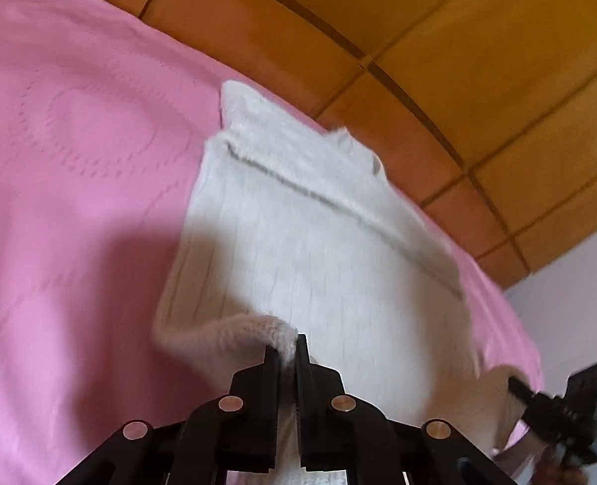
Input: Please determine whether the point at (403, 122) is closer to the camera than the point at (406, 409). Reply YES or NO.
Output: NO
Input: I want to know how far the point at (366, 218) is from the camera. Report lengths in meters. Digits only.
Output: 0.342
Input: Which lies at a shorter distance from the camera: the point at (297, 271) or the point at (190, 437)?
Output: point at (190, 437)
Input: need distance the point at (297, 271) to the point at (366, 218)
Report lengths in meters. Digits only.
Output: 0.144
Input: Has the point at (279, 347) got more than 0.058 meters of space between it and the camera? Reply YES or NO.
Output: YES
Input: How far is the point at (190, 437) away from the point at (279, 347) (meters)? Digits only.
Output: 0.056
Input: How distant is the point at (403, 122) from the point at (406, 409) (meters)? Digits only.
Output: 0.545
